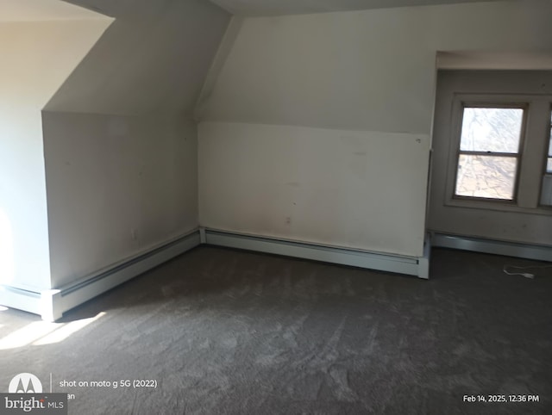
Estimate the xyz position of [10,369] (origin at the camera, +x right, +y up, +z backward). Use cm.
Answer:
(-150, -92, -243)

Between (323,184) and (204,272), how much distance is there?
143 cm

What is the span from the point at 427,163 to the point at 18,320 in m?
3.45

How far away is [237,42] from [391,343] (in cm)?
272

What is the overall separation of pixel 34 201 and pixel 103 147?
2.25 ft

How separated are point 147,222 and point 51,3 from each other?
6.92 feet

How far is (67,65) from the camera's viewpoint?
107 inches

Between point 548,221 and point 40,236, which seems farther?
point 548,221

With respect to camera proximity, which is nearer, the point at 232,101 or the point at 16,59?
the point at 16,59

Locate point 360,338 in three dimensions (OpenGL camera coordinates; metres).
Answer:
(0.56, -0.88, -2.87)

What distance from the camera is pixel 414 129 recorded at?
3.78 metres

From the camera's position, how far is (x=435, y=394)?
2305 mm

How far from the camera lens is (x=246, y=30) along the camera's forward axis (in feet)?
11.8

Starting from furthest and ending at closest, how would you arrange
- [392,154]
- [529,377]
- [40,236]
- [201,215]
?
1. [201,215]
2. [392,154]
3. [40,236]
4. [529,377]

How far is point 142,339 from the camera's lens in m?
2.80

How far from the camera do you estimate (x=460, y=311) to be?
327cm

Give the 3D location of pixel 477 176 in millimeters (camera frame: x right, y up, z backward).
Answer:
(2216, 346, -4742)

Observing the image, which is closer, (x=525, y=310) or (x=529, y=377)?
(x=529, y=377)

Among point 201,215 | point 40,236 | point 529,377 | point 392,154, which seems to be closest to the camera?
point 529,377

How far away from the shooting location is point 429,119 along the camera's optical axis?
364cm

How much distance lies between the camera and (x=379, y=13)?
320 centimetres

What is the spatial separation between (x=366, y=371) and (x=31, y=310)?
7.75ft

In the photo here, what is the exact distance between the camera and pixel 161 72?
3.53 m
